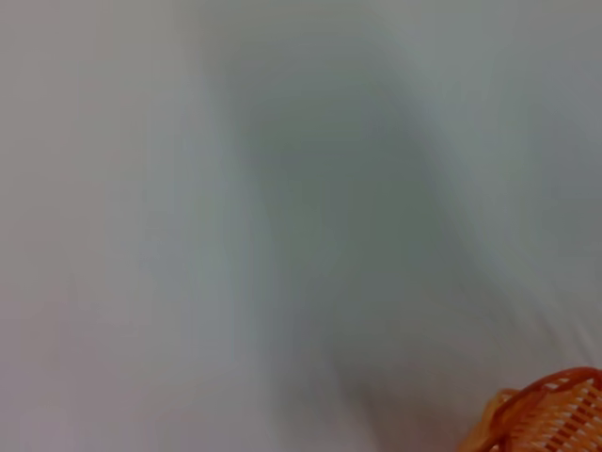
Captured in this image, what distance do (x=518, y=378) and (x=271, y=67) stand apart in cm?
19.0

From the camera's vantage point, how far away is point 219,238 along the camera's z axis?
0.241m

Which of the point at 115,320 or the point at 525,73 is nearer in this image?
the point at 115,320

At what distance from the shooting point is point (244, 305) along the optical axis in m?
0.235

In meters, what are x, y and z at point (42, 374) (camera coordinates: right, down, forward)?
(-0.087, 0.050, 0.200)

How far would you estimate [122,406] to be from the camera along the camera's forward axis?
0.206 m

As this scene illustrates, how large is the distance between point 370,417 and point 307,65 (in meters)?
0.170

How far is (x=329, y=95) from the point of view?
288mm

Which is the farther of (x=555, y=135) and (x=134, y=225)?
(x=555, y=135)

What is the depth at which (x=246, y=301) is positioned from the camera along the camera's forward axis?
0.236 m

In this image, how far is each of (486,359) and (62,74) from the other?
0.226 meters

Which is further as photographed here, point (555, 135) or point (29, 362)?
point (555, 135)

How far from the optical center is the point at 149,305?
0.221 meters

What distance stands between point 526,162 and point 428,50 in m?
0.083

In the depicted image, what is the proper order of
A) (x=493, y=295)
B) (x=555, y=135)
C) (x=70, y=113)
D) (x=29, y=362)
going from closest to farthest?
(x=29, y=362), (x=70, y=113), (x=493, y=295), (x=555, y=135)

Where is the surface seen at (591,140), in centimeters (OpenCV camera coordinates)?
(17.8, -5.3, 34.9)

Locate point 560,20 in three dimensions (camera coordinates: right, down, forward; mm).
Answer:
(173, -136, 378)

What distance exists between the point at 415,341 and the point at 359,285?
3.5 centimetres

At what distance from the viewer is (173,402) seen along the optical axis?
0.212 metres

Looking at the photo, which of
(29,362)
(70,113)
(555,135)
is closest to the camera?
(29,362)

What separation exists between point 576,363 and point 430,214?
4.04 inches

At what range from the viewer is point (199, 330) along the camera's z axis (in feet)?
0.737

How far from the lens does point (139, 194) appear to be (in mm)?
235
